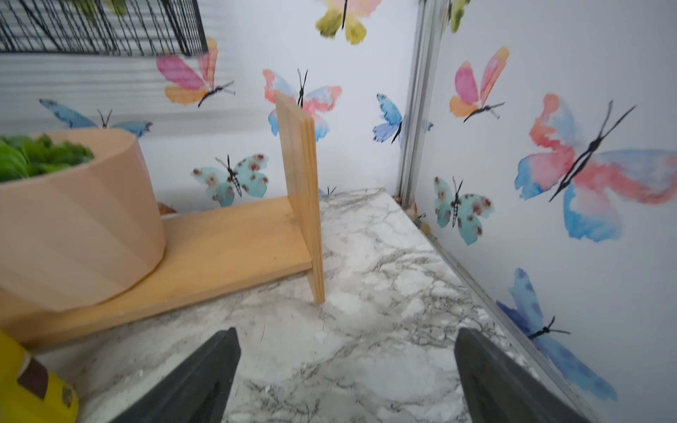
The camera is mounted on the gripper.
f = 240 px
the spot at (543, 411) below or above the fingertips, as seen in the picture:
below
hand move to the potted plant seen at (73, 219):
0.20 m left, 0.00 m up, 0.09 m forward
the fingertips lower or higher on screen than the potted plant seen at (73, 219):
lower
